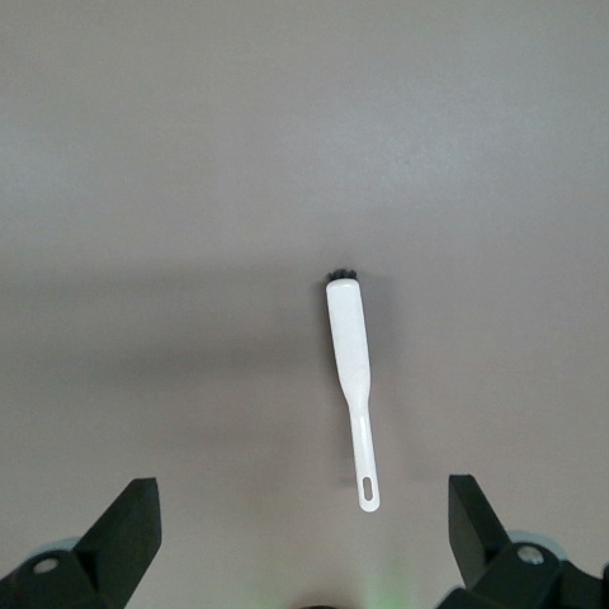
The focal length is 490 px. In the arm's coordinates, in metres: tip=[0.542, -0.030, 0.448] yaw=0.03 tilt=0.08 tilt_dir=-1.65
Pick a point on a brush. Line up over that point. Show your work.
Brush: at (343, 292)
Spot straight below the gripper: (327, 284)
Offset right in the picture: about 0.019 m
Offset up in the picture: about -0.004 m
Picture right, in the arm's axes = (cos(yaw), sin(yaw)) = (cos(0.03), sin(0.03)) = (1.000, 0.030)
Picture up, in the arm's axes = (-sin(yaw), cos(yaw)) = (-0.030, 1.000)
Move = offset right * picture right + offset up * picture up = 0.019 * (1.000, 0.030) + (-0.004) * (-0.030, 1.000) = (0.019, -0.003) m
Goal = tip + move = (0.542, -0.030) + (0.019, -0.003) = (0.561, -0.033) m
Length of the move = sqrt(0.019^2 + (-0.003)^2) = 0.019 m
Lined up already (within 0.02 m)? 0.019 < 0.02, so yes
